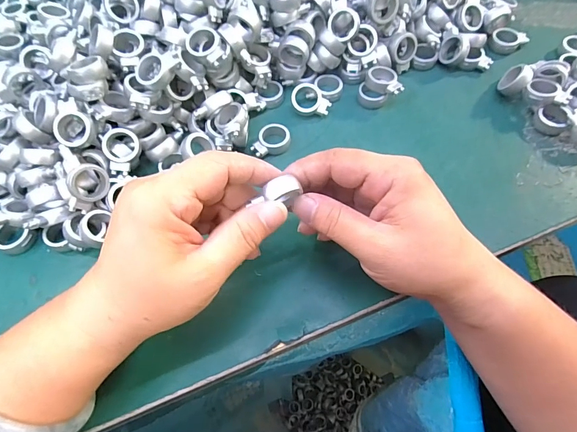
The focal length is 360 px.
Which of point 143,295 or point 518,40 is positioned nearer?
point 143,295

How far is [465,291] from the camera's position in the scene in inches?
7.32

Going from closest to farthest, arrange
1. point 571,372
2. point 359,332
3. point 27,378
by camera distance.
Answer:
point 27,378
point 571,372
point 359,332

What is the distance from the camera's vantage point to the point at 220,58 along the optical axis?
265 mm

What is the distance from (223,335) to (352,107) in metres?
0.215

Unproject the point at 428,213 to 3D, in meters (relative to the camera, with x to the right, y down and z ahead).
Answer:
(0.071, -0.001, 0.180)

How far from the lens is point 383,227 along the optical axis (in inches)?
7.34

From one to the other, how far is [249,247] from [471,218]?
0.562 feet

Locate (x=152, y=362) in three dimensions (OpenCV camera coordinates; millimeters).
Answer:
(-85, 91, 224)

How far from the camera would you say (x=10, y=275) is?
0.251 meters

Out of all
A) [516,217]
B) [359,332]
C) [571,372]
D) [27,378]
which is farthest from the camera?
[359,332]

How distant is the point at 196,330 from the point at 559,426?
225 mm

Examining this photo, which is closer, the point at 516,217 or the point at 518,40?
the point at 516,217

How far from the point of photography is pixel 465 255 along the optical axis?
0.182 m

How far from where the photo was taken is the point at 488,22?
33.2 centimetres

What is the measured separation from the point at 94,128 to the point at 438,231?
23.7 centimetres

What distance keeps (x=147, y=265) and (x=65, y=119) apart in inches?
6.29

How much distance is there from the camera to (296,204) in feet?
0.674

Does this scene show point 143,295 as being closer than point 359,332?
Yes

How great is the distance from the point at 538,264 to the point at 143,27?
548 mm

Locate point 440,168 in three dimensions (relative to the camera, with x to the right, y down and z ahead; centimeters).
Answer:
(11.9, -3.8, 27.9)

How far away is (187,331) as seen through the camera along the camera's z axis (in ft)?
0.763

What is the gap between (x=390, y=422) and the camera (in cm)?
41.6
